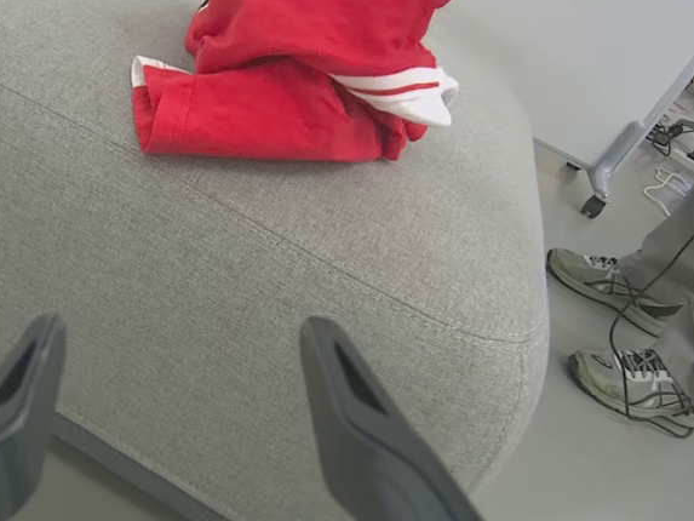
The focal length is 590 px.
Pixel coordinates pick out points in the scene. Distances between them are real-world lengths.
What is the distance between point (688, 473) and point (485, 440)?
2.565ft

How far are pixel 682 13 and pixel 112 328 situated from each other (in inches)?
70.15

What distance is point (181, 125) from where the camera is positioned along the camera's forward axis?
322mm

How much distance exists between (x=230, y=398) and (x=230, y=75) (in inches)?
7.80

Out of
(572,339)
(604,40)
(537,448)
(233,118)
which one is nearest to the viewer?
(233,118)

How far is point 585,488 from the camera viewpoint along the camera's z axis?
85.7 centimetres

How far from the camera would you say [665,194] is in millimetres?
2406

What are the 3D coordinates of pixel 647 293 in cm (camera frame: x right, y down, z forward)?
(57.2, 7.0, 132.9)

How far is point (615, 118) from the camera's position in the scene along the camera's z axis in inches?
72.55

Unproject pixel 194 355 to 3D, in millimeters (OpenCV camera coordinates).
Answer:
(-94, 59, 359)

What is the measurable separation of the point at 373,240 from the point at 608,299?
1.096 m

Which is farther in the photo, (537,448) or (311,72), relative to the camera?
(537,448)

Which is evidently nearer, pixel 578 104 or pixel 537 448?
pixel 537 448

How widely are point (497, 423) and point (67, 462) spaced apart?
36.2 centimetres

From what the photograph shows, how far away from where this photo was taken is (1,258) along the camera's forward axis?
34.6 cm

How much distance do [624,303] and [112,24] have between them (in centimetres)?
120.4

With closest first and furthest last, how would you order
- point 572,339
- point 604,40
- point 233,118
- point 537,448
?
1. point 233,118
2. point 537,448
3. point 572,339
4. point 604,40

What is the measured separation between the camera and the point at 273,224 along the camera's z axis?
1.165 ft

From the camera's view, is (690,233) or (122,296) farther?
(690,233)

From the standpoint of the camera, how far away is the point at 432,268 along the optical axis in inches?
15.28

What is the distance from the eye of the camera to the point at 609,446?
965 millimetres

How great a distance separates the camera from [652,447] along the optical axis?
3.345 feet

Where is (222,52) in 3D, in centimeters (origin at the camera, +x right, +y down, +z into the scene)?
(-7.1, -12.1, 34.2)
